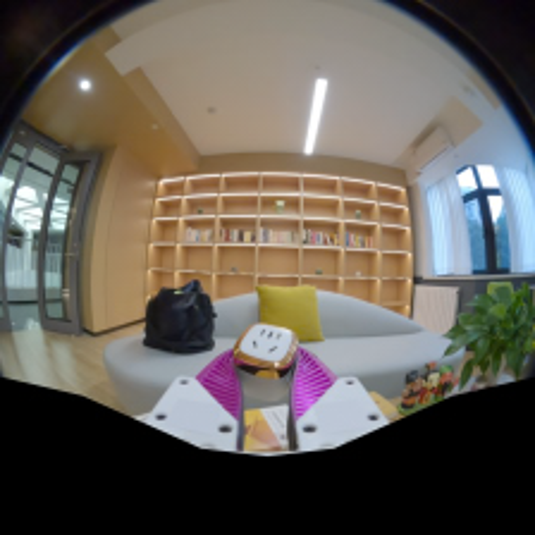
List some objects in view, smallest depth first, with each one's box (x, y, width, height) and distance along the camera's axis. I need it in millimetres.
book: [244, 404, 45, 47], 355 mm
black bag: [143, 279, 72, 74], 867 mm
gray sofa: [103, 291, 360, 125], 1135 mm
yellow pillow: [256, 287, 69, 55], 1264 mm
wooden bookshelf: [148, 172, 265, 143], 2859 mm

